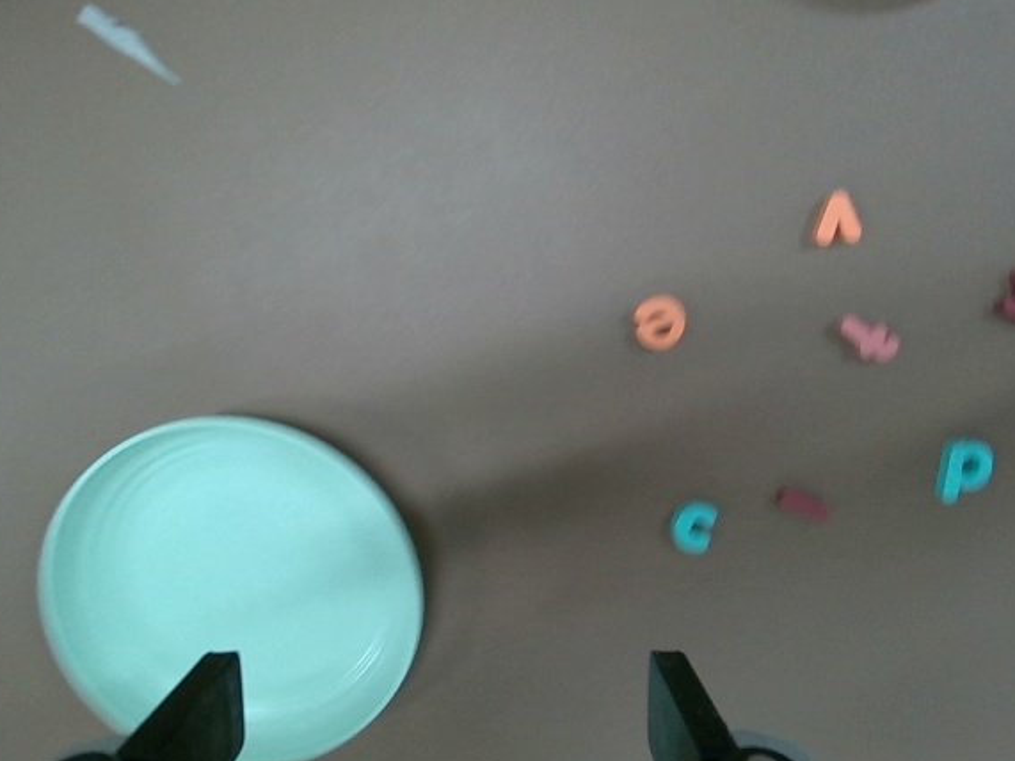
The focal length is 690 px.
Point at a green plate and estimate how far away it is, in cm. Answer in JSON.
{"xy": [219, 532], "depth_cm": 37.2}
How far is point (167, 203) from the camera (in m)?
0.346
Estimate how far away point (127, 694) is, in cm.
37.5
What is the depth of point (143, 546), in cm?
37.3
